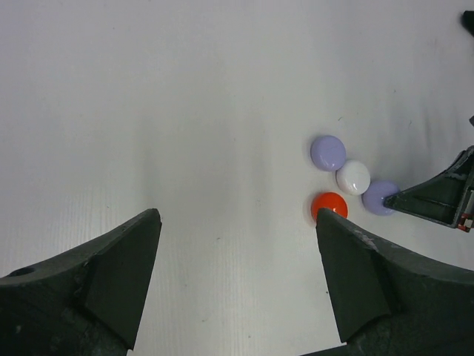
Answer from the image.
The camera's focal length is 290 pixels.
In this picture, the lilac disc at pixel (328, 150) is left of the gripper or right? Right.
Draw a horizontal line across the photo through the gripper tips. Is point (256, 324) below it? Yes.
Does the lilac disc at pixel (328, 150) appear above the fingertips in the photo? Yes.
